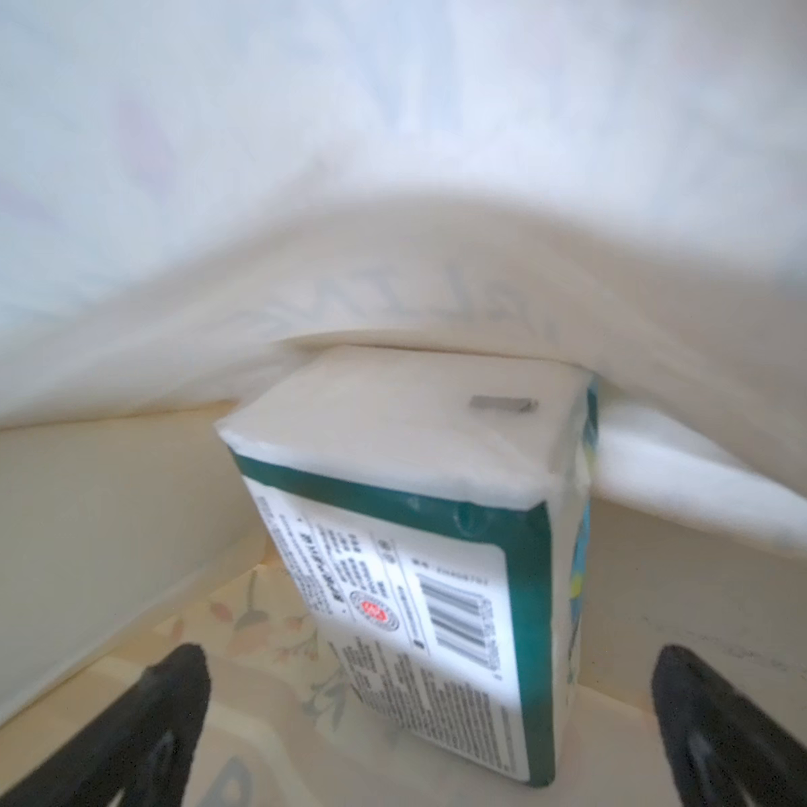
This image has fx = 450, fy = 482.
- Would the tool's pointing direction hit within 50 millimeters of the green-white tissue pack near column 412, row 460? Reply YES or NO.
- YES.
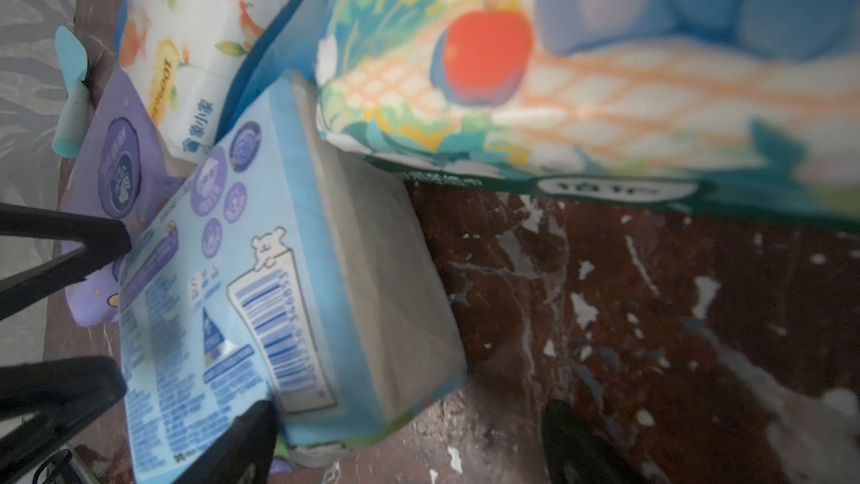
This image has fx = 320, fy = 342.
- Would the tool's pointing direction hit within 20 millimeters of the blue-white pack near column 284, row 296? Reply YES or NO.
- NO.
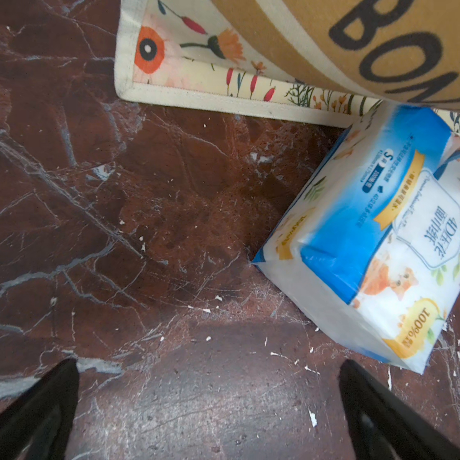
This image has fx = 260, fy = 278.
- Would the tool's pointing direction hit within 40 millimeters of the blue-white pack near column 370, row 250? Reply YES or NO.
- NO.
